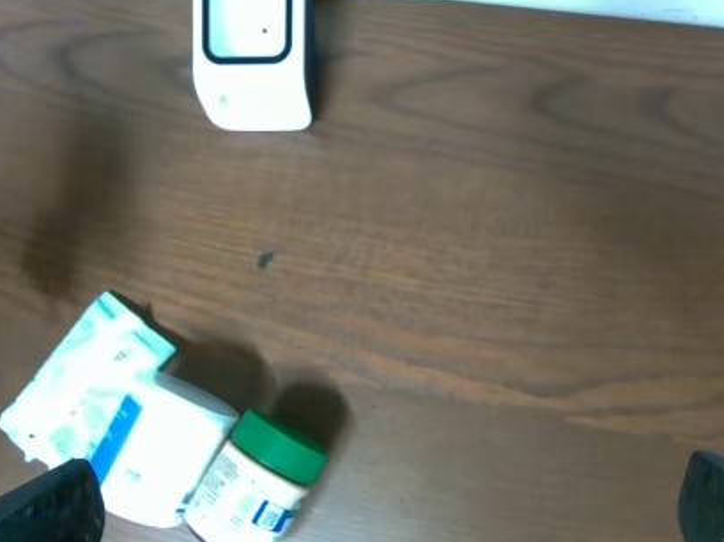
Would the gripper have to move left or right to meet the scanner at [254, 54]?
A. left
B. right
A
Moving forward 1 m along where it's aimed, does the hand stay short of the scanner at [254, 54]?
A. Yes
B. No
B
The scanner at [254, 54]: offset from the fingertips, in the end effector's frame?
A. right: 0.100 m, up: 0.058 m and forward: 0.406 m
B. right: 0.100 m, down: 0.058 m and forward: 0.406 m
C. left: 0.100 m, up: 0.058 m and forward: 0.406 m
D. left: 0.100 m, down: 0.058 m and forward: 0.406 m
C
